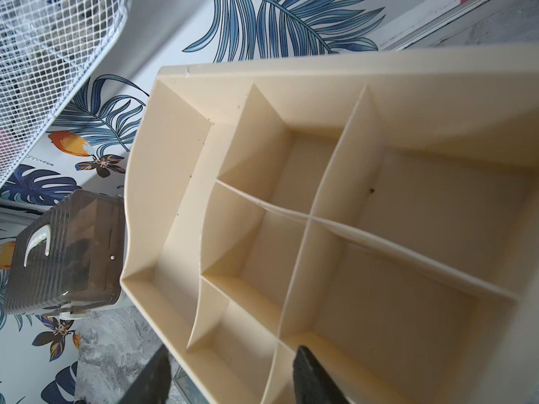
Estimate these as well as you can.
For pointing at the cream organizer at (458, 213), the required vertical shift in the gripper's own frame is up.
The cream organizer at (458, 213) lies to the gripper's right.
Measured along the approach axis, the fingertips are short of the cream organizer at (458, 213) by 1.2 in.
